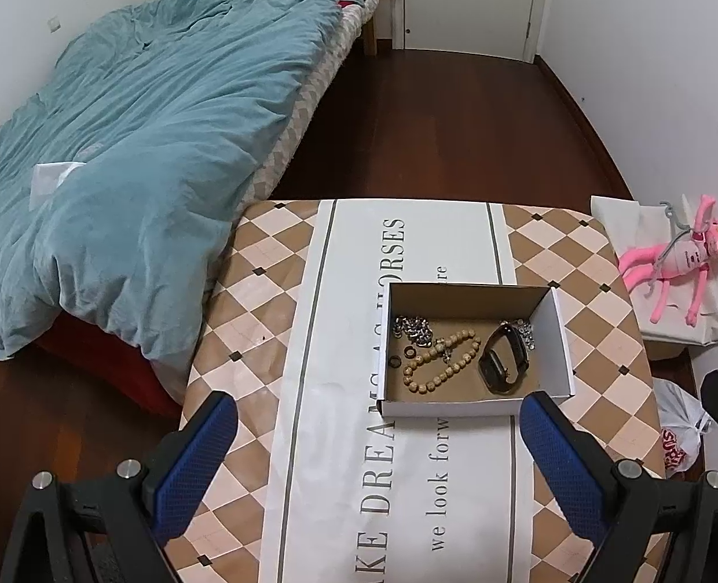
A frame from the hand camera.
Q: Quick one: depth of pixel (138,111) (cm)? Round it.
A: 57 centimetres
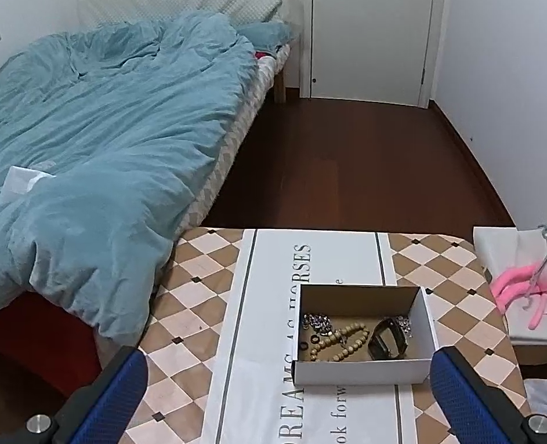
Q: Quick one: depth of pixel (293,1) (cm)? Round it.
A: 188 centimetres
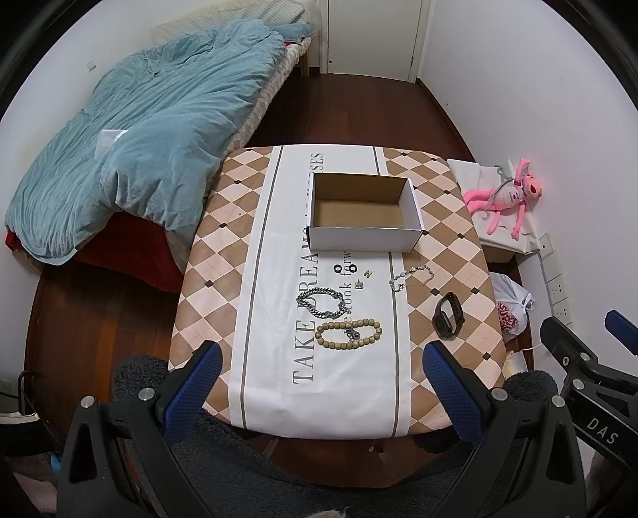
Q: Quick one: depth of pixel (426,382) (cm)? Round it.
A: 31 centimetres
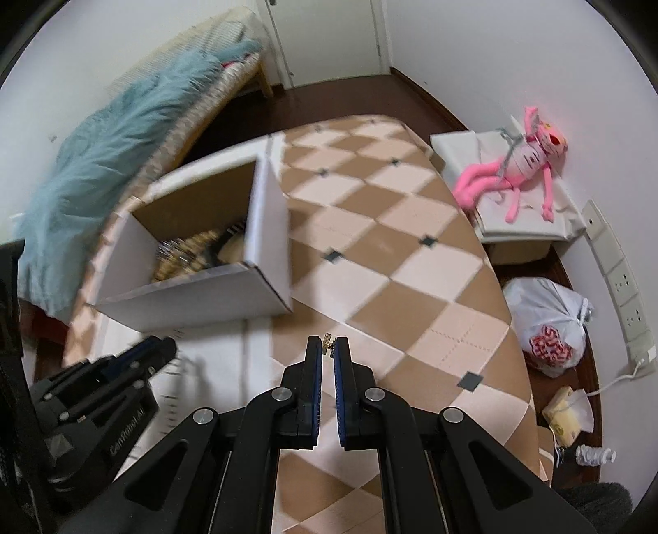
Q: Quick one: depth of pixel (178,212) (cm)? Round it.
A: 23 centimetres
